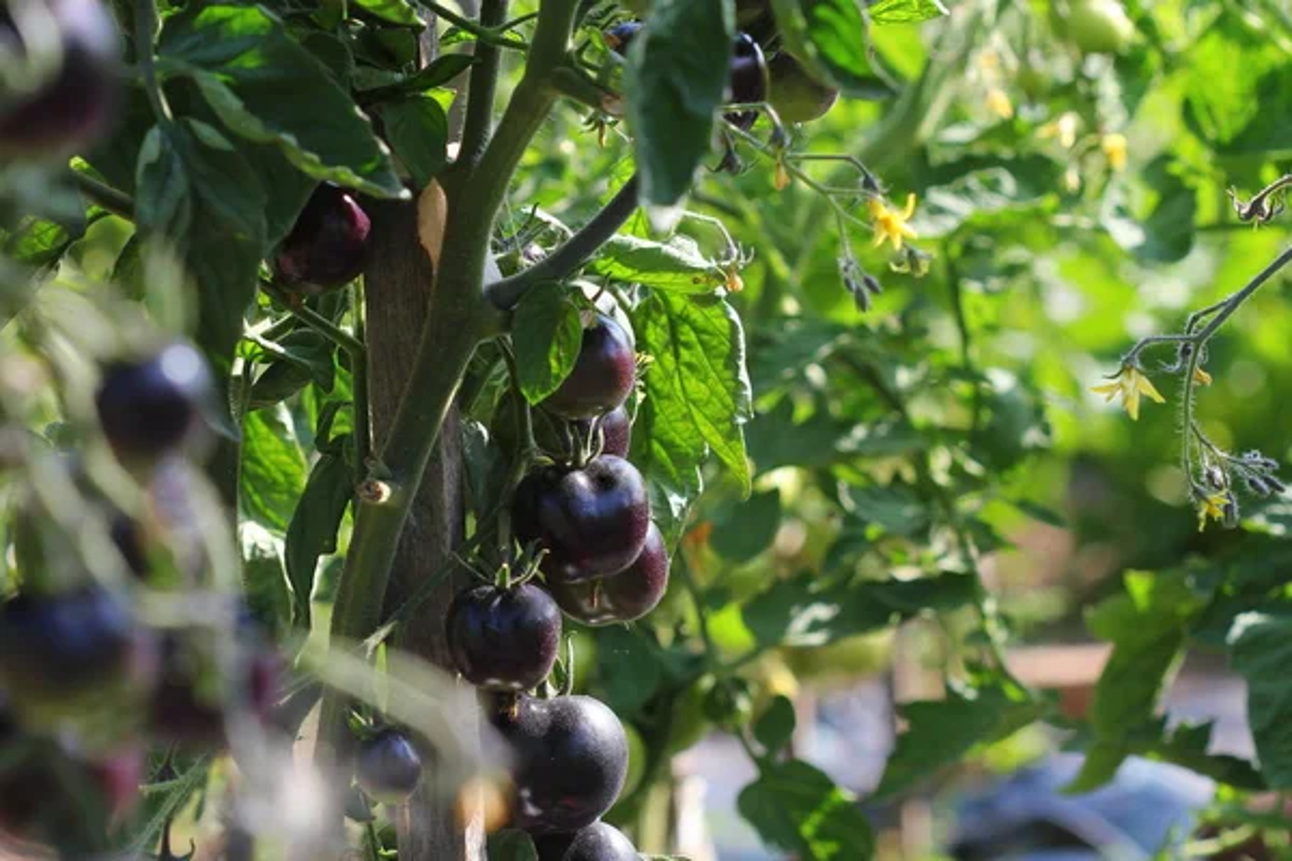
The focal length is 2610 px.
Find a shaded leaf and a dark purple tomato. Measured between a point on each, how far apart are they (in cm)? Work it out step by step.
Shaded leaf: pixel (694, 384), depth ~ 97.7 cm
Dark purple tomato: pixel (563, 763), depth ~ 95.0 cm
Gap in the image plane ~ 14.7 cm
Depth gap = 97.7 - 95.0 = 2.7 cm
Straight-line distance = sqrt(gap in the image plane**2 + depth gap**2) = sqrt(14.7**2 + 2.7**2) = 14.9 cm
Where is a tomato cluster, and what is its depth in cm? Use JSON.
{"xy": [576, 584], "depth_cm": 95.1}
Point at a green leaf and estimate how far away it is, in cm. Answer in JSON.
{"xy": [209, 227], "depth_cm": 79.7}
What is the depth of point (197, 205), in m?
0.796
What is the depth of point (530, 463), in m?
0.959
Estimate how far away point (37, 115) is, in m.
0.651
